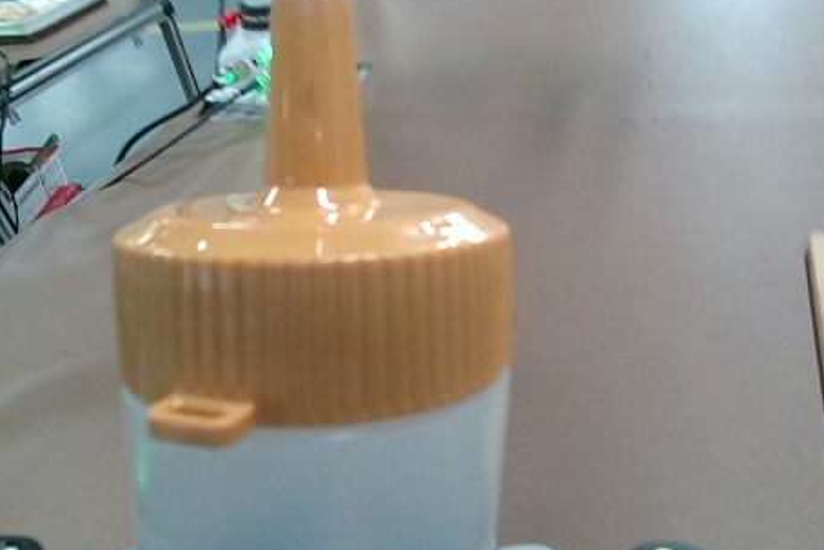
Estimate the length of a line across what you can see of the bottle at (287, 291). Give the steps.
True size ≈ 4.6 cm
Edge pixels: (117, 291), (510, 291)
Size in the image = 510 - 117 = 393 px
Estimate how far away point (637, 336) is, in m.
0.563
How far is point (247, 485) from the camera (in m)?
0.074
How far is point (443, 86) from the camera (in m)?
1.038
